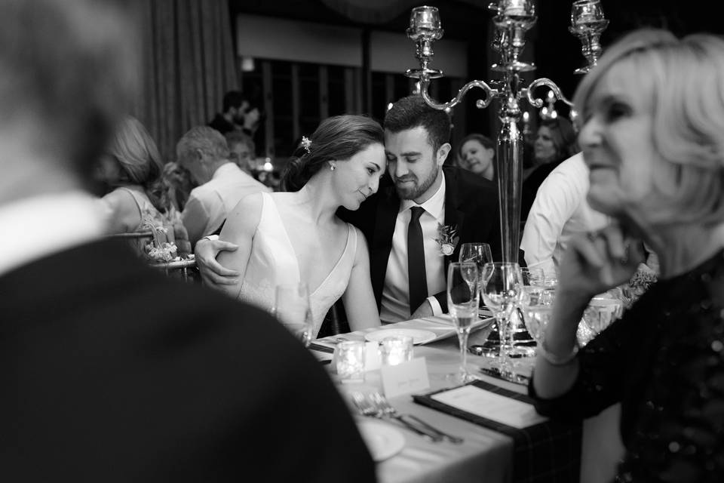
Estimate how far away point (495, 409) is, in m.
1.347
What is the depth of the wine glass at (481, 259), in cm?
200.8
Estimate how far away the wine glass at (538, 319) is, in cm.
146.0
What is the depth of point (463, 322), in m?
1.559
